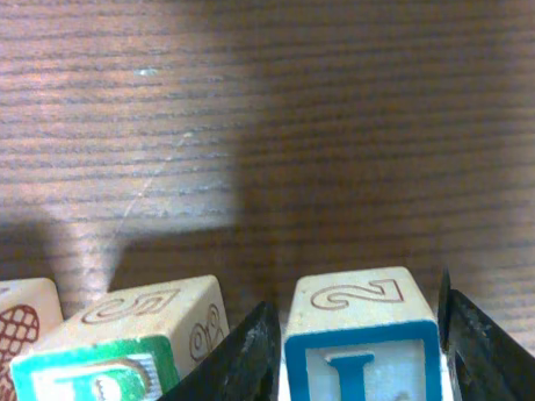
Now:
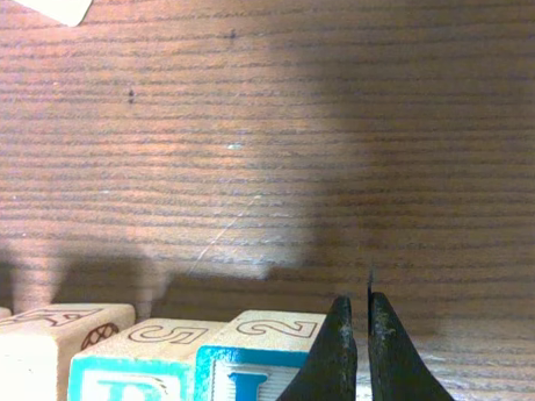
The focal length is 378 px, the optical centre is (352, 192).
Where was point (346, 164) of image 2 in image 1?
[294, 86]
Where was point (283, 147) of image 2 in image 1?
[212, 69]
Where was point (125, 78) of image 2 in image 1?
out of view
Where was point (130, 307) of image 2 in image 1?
[47, 281]
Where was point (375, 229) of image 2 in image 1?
[335, 163]
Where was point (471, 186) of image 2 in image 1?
[444, 104]
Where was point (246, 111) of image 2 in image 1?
[156, 23]
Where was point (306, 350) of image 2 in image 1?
moved
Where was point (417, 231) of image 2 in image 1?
[384, 162]
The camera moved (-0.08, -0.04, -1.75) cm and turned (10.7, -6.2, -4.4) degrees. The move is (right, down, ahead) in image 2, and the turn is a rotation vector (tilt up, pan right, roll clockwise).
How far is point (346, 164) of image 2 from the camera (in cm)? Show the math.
Match in image 1: (294, 86)
Lens distortion: small
Corrected for the turn = (294, 86) rotated by (-10.7, 6.2, 4.4) degrees = (342, 157)
Parallax in y = 157 − 164 = -7 px, too small to triangulate
Depth ≈ 11.3 cm
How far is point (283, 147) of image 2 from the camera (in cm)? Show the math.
Match in image 1: (212, 69)
Lens distortion: small
Corrected for the turn = (212, 69) rotated by (-10.7, 6.2, 4.4) degrees = (268, 138)
Parallax in x = 268 − 283 = -15 px
Pixels from centre = 268 − 352 = -84 px
Depth = (focal length × move right − pixels from centre × move ahead) / parallax = (378 × (-0.08) − (-84) × (-1.75)) / (-15) = (-30.24 − 147) / (-15) = -177.24 / (-15) = 11.8 cm
